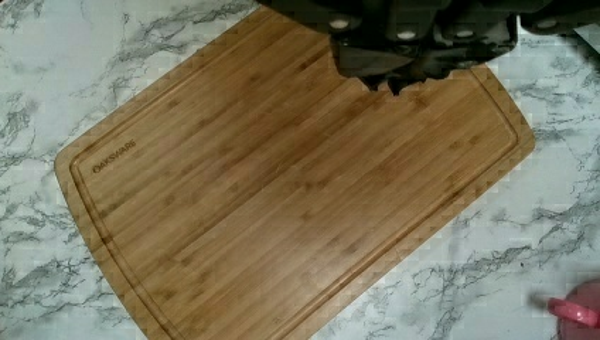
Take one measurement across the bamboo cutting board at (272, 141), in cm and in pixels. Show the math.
Real span ≈ 29.3 cm
Opposite edges: (205, 47), (374, 281)
Span in pixels = √((374 − 205)² + (281 − 47)²) = 289 px
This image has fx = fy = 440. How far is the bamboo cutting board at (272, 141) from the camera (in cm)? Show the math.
Distance = focal length × real span / span in pixels = 440 × 29.3 / 289 = 44.6 cm
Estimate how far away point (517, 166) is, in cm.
43.7
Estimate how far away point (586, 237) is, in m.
0.42
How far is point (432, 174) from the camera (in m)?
0.42
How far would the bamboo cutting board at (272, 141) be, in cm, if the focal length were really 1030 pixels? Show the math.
Distance = focal length × real span / span in pixels = 1030 × 29.3 / 289 = 104.4 cm
